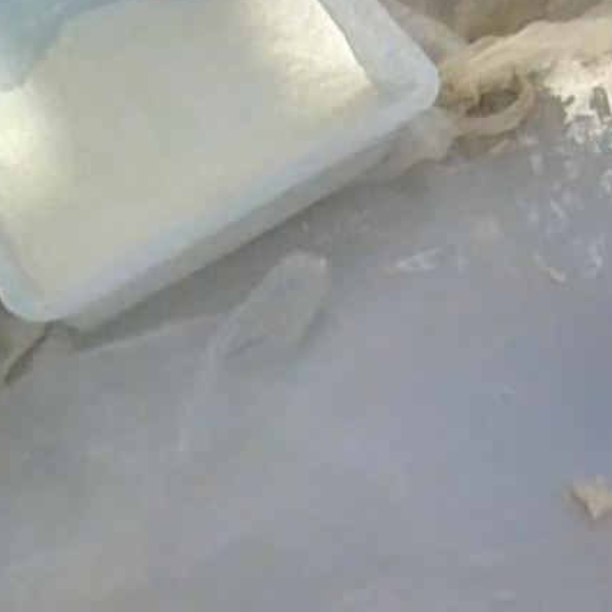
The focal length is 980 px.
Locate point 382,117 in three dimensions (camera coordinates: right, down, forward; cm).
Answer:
(5.3, -12.9, 66.6)

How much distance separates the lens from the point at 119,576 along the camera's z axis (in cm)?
58.5

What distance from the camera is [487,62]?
2.260ft

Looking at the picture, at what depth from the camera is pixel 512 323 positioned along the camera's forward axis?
67.3 cm

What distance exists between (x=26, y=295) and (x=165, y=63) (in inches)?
8.87

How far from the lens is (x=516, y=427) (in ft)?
2.12

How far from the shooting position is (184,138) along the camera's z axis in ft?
2.29

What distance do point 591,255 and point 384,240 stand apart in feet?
0.49

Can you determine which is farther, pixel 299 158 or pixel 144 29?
pixel 144 29

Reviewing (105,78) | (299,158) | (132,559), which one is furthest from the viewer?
(105,78)

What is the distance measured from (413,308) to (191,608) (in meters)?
0.24

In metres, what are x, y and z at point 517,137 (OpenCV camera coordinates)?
(0.161, -0.128, 0.733)

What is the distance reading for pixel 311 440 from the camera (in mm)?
629

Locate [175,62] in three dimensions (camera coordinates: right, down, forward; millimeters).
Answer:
(-96, -180, 732)

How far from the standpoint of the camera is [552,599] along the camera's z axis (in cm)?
59.9

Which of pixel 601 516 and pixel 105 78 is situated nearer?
pixel 601 516

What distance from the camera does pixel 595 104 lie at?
745mm

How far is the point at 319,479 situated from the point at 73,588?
0.16 metres

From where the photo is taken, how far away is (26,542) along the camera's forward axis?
579mm

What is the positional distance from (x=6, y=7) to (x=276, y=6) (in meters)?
0.19

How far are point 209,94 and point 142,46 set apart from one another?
0.07 metres

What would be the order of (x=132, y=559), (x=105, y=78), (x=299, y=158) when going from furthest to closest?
(x=105, y=78), (x=299, y=158), (x=132, y=559)

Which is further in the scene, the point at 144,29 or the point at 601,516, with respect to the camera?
the point at 144,29
